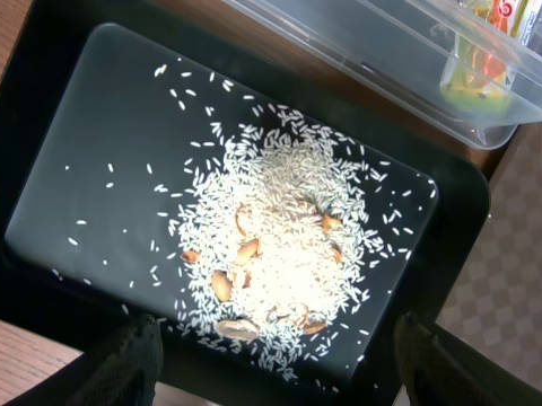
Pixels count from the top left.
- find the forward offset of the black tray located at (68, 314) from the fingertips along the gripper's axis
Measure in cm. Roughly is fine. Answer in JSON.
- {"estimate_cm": 10}
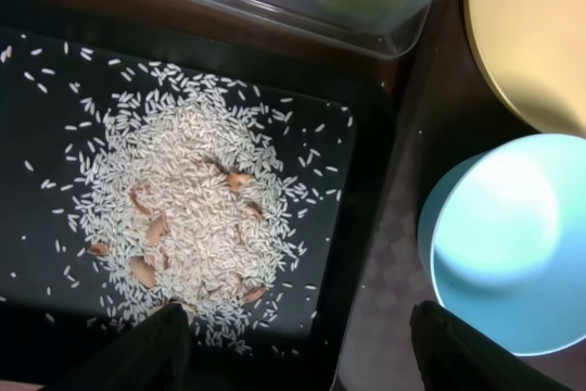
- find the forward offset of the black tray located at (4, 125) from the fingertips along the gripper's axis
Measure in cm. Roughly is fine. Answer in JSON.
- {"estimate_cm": 12}
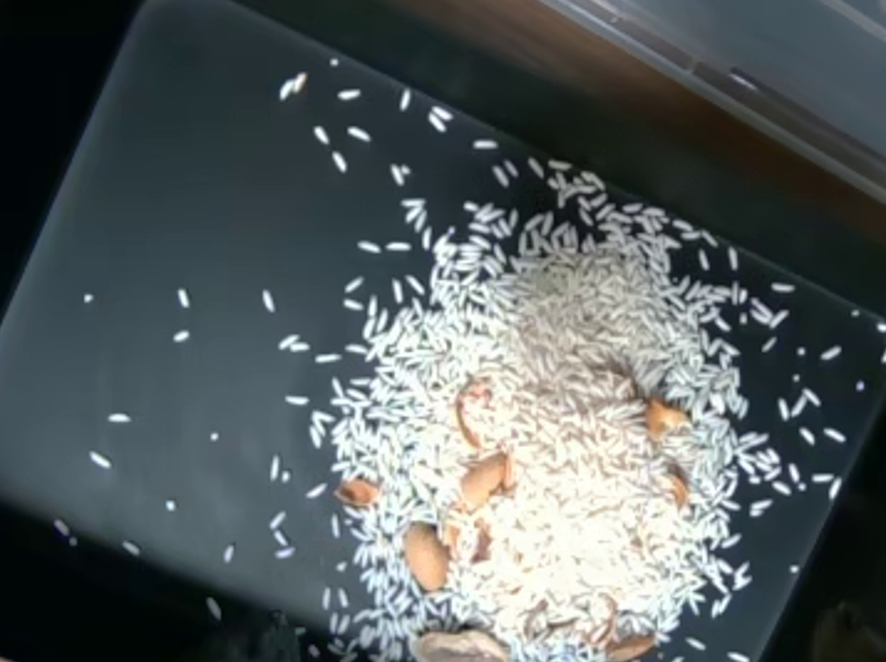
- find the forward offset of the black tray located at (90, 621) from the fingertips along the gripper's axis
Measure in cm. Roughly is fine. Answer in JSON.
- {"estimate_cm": 10}
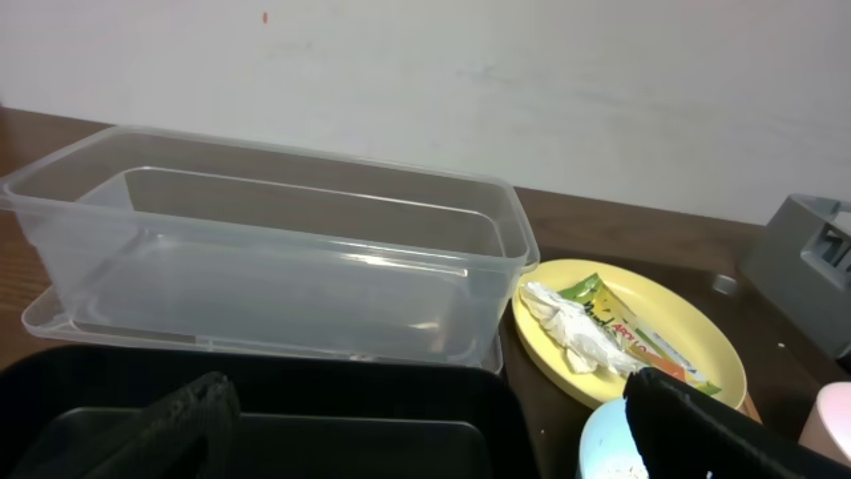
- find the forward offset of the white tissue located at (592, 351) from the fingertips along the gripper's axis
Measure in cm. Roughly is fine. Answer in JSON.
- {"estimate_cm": 18}
